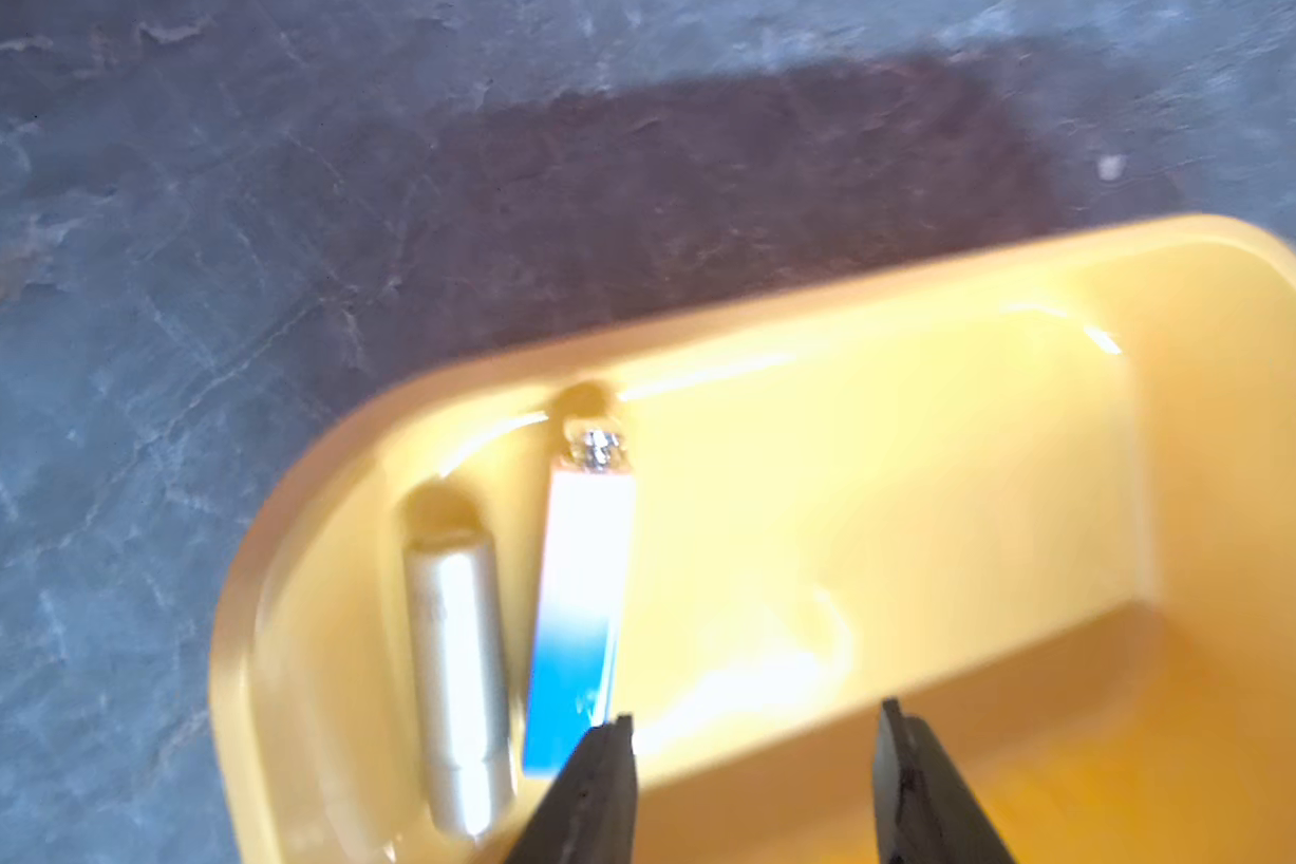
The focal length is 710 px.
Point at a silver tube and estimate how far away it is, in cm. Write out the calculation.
Position in the image: (449, 575)
Endpoints: (448, 545), (475, 837)
Span in the image = √((475 - 448)² + (837 - 545)²) = 293 px
True span ≈ 6.7 cm
Depth = focal length × true span / span in the image = 710 × 6.7 / 293 = 16.2 cm
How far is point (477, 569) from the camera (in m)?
0.17
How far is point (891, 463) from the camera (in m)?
0.21
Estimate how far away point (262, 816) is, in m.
0.12
